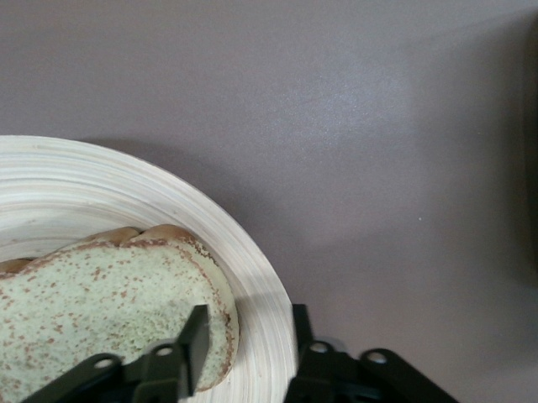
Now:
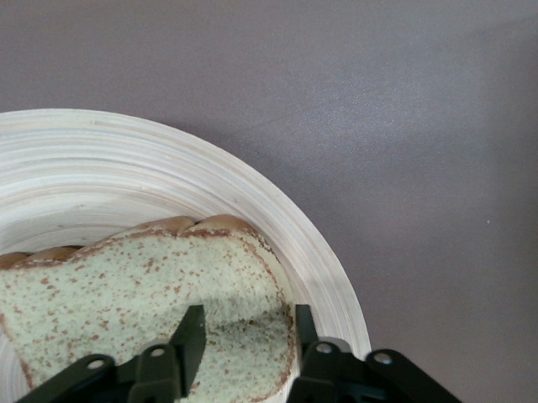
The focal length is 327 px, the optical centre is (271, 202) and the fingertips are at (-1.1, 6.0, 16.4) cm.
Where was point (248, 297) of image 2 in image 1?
[187, 298]
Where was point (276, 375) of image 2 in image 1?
[218, 367]
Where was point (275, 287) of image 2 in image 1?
[211, 289]
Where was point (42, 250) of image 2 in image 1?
out of view
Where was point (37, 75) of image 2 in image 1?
out of view
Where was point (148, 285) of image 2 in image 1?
[96, 291]
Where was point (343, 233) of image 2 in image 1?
[285, 235]
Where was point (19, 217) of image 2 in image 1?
out of view
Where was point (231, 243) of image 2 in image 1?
[169, 251]
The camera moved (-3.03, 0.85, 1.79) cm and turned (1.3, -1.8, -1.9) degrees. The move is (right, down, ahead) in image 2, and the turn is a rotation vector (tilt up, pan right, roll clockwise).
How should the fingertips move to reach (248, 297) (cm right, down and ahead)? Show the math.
Match in image 1: (187, 298)
Lens distortion: small
With the camera's turn undone = (187, 298) rotated by (-1.3, 1.8, 1.9) degrees = (194, 303)
Shift in x = 194 - 248 = -54 px
Pixels from centre = 194 - 271 = -77 px
Depth = (focal length * move right - pixels from centre * move ahead) / shift = (327 * (-3.03) - (-77) * 1.79) / (-54) = (-990.81 - (-137.83)) / (-54) = -852.98 / (-54) = 15.8 cm
Right of the camera = (x - centre x) * depth / focal length = (248 - 271) * 15.8 / 327 = -1.1 cm
Down from the camera = (y - centre y) * depth / focal length = (297 - 202) * 15.8 / 327 = 4.6 cm
From the fingertips = (right, down, depth) - fingertips = (-1.1, 4.6, 15.8) - (-1.1, 6.0, 16.4) = (0.0, -1.4, -0.6) cm
Would closing now pinch that exact spot? maybe
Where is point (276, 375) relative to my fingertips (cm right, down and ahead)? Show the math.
Match in image 1: (218, 367)
Lens distortion: small
With the camera's turn undone = (218, 367) rotated by (-1.3, 1.8, 1.9) degrees = (222, 374)
Shift in x = 222 - 276 = -54 px
Pixels from centre = 222 - 271 = -49 px
Depth = (focal length * move right - pixels from centre * move ahead) / shift = (327 * (-3.03) - (-49) * 1.79) / (-54) = (-990.81 - (-87.71)) / (-54) = -903.1 / (-54) = 16.7 cm
Right of the camera = (x - centre x) * depth / focal length = (276 - 271) * 16.7 / 327 = 0.3 cm
Down from the camera = (y - centre y) * depth / focal length = (375 - 202) * 16.7 / 327 = 8.8 cm
From the fingertips = (right, down, depth) - fingertips = (0.3, 8.8, 16.7) - (-1.1, 6.0, 16.4) = (1.4, 2.8, 0.3) cm
Would closing now pinch that exact spot? no
